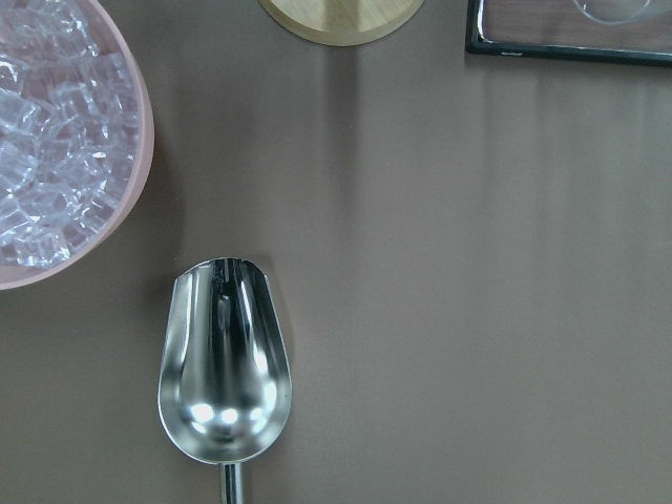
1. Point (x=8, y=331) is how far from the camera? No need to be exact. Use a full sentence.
The range from the camera to point (x=8, y=331) is 38 centimetres.
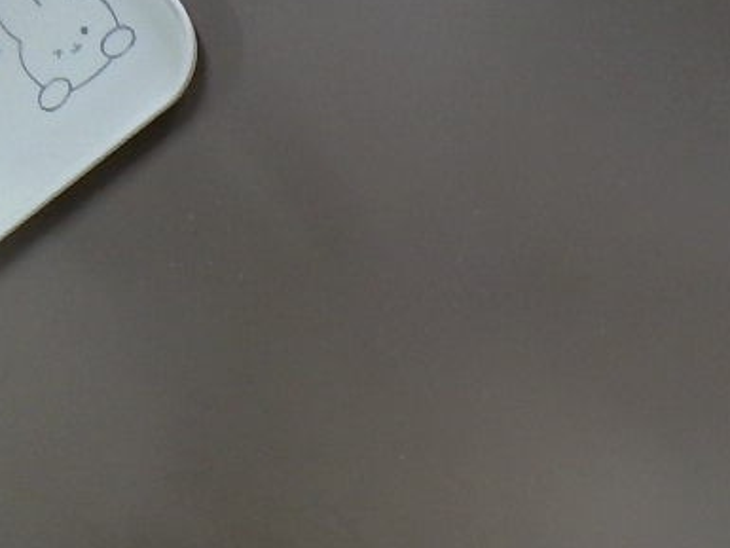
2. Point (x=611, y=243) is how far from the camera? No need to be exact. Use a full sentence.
The range from the camera to point (x=611, y=243) is 40 centimetres.
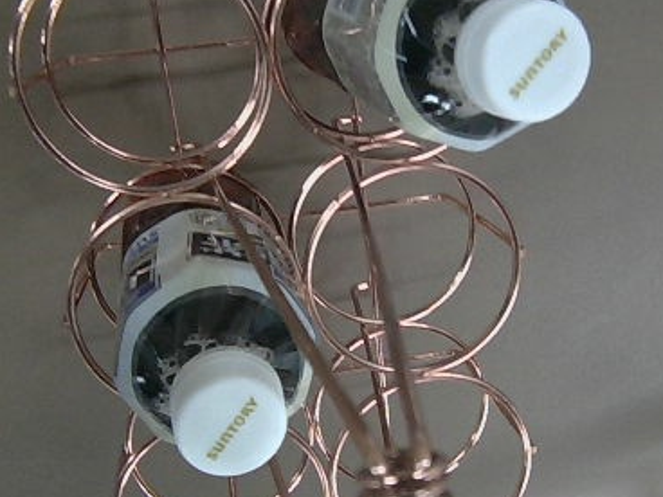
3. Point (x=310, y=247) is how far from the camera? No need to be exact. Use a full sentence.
The range from the camera to point (x=310, y=247) is 45 centimetres.
